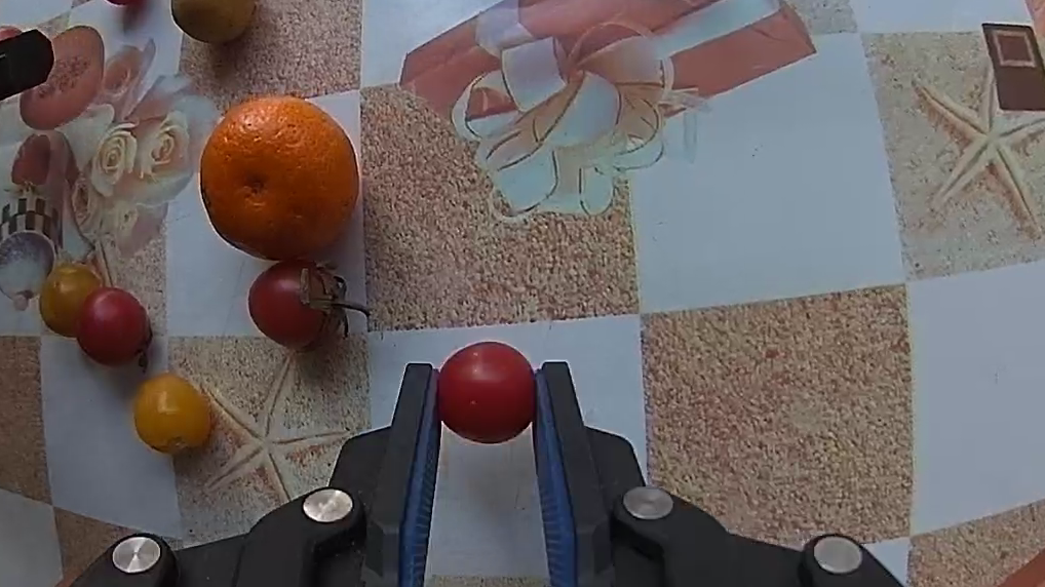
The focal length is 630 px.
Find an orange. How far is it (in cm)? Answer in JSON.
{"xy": [278, 177], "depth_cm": 13.2}
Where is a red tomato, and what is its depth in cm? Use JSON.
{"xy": [484, 389], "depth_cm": 10.7}
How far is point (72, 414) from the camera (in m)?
0.17
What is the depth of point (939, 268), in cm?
12.3
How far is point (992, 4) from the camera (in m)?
0.12
